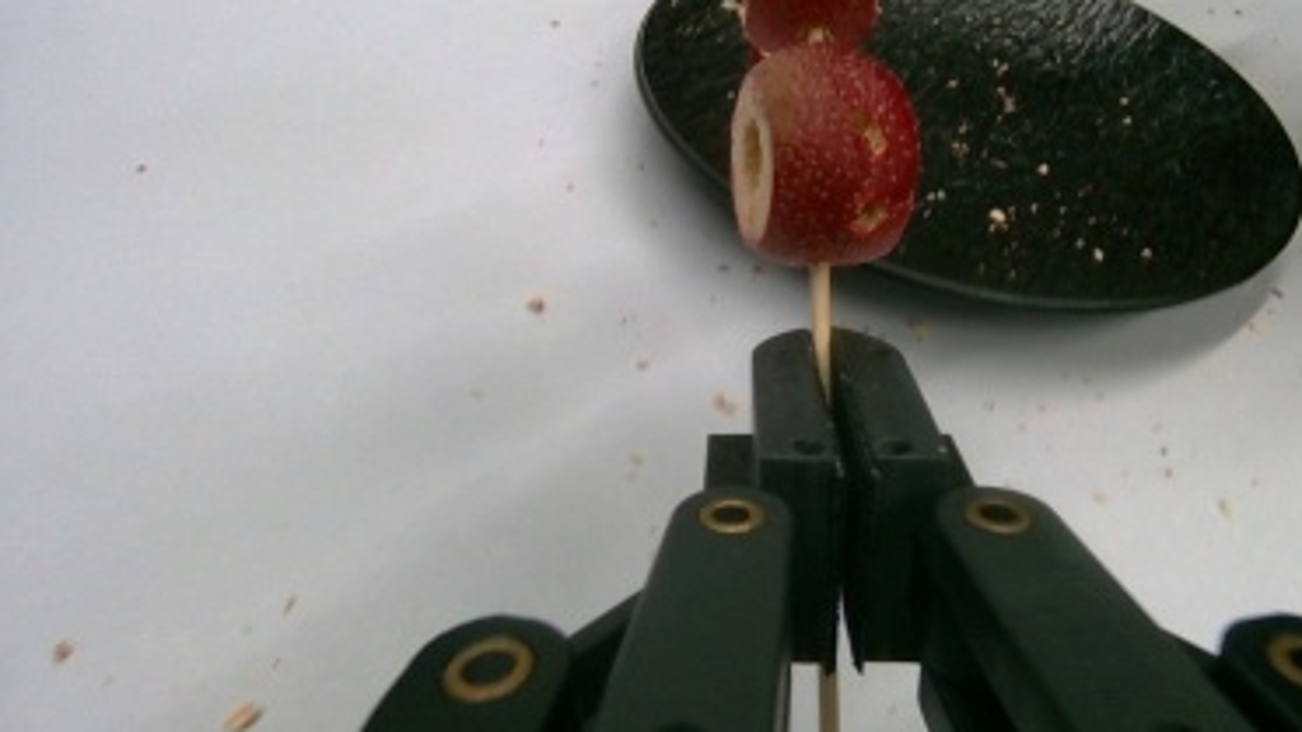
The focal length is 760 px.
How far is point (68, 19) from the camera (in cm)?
25.2
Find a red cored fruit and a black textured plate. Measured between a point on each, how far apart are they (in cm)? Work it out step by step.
Red cored fruit: pixel (827, 152), depth ≈ 8.1 cm
Black textured plate: pixel (1111, 187), depth ≈ 23.3 cm
Difference in the image plane ≈ 10.8 cm
Depth difference = 23.3 − 8.1 = 15.2 cm
Distance = √(difference in the image plane² + depth difference²) = √(10.8² + 15.2²) = 18.6 cm
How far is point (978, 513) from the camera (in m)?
0.068
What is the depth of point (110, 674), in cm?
12.7
